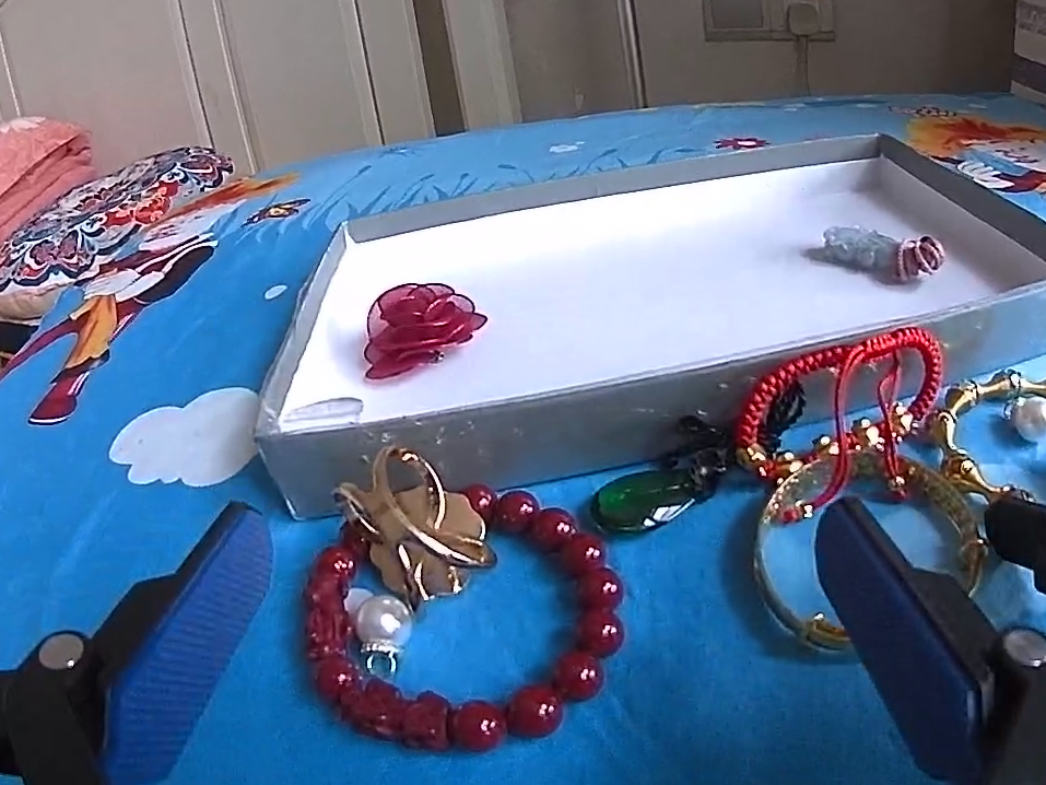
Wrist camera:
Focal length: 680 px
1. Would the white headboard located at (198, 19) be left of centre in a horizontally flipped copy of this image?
no
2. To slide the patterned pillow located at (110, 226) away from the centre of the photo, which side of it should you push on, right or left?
right
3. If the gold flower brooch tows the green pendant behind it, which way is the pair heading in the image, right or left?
left
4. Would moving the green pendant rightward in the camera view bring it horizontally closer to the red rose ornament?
no
